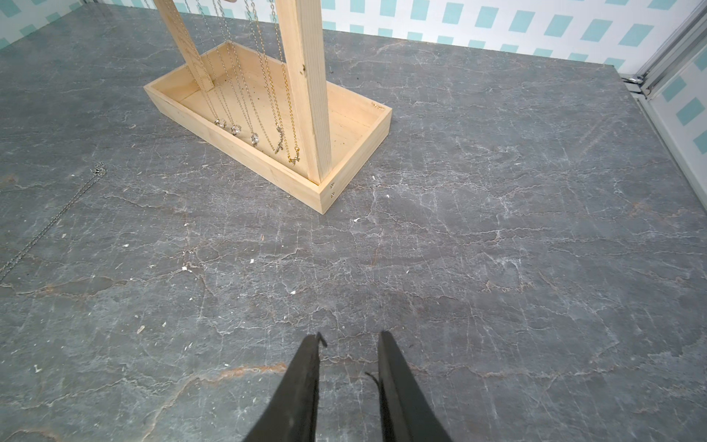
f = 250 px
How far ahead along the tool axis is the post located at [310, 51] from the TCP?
~5.2 in
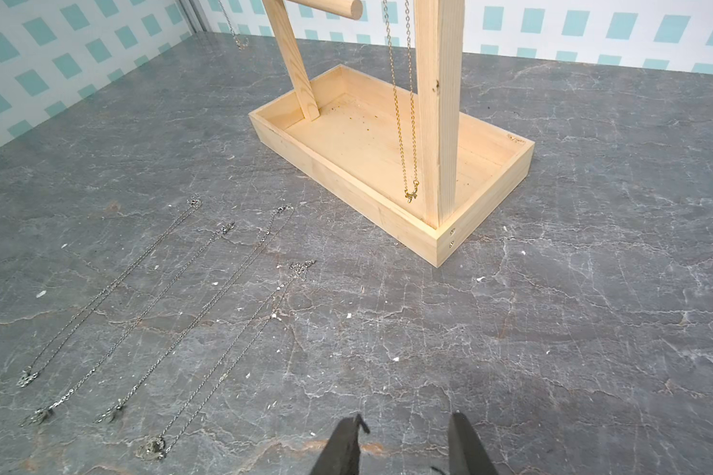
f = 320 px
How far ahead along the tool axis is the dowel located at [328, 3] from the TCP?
~11.6 in
